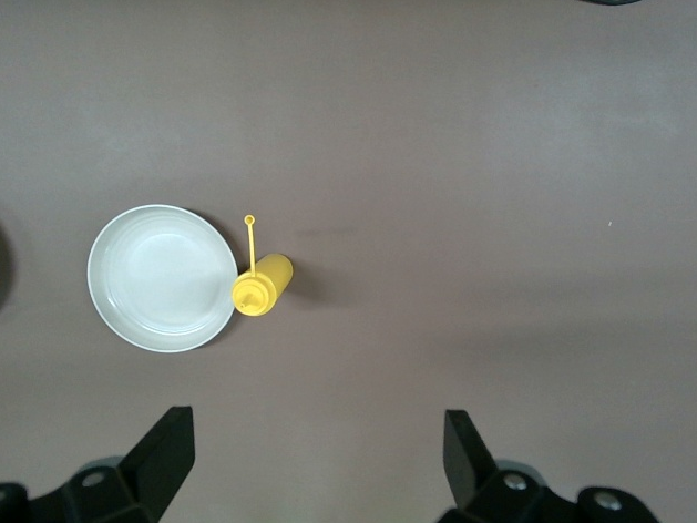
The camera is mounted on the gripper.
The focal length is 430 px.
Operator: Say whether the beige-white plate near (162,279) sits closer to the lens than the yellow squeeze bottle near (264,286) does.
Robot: No
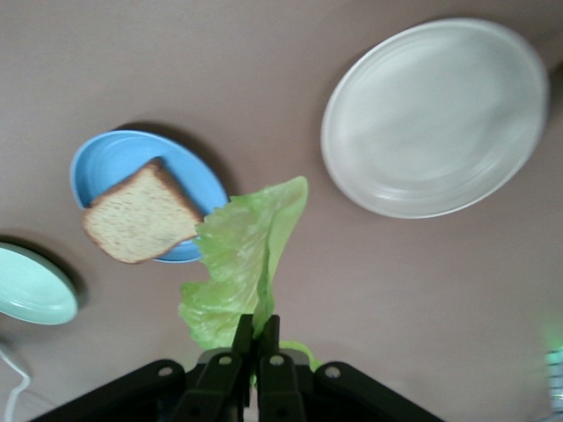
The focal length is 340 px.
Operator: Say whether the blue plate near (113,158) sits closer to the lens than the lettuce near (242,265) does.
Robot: No
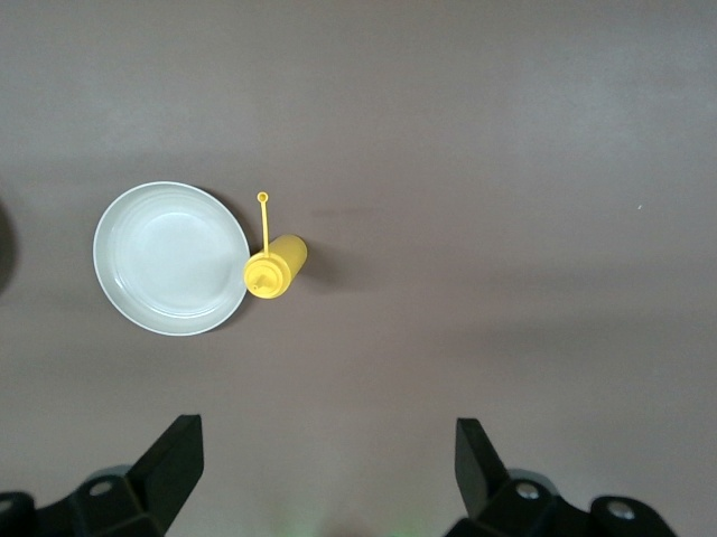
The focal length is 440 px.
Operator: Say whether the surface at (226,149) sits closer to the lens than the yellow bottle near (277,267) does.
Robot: No
